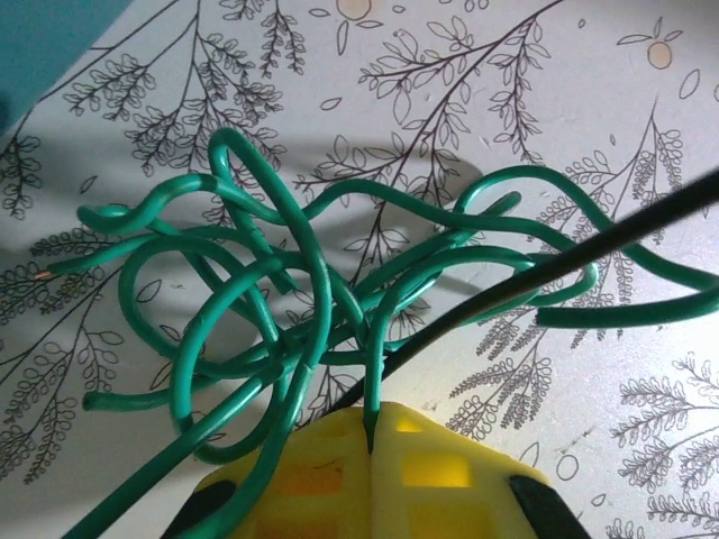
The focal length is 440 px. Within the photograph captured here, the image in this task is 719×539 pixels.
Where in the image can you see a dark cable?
(608, 241)

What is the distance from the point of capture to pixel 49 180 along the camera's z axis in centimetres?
9.4

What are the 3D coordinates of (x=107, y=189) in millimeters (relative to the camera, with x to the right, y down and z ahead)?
(-57, -18, 96)

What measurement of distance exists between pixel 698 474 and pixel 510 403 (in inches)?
2.21

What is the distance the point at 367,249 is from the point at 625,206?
7.3 centimetres

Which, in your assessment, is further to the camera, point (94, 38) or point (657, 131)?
point (657, 131)

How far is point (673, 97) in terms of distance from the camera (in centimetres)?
12.4

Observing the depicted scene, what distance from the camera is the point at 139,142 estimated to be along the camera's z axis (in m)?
0.098

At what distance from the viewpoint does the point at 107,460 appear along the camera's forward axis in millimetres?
91

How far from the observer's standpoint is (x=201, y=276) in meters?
0.095

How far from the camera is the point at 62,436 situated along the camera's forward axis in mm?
90

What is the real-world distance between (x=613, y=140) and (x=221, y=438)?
0.413 feet

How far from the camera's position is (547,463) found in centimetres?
10.7

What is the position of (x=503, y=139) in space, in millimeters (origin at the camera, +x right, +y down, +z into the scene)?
(37, -34, 114)

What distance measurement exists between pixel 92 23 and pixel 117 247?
0.051m

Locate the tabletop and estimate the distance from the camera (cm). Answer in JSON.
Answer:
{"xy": [539, 101], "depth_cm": 11.7}

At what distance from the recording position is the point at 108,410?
0.092 metres

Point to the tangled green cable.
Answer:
(317,281)

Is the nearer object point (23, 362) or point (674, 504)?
point (23, 362)

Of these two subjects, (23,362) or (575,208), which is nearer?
(23,362)
